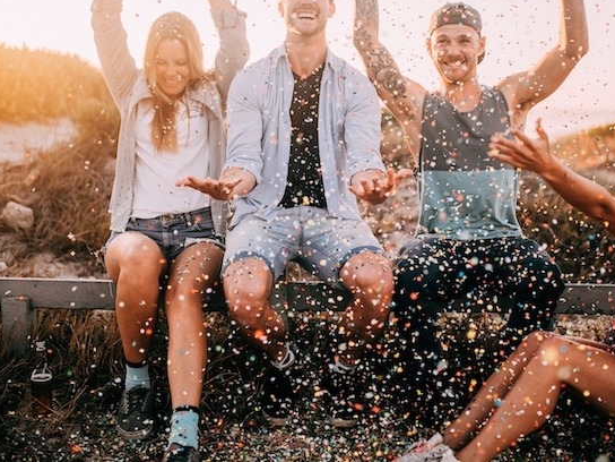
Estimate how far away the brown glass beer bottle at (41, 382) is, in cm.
313.9
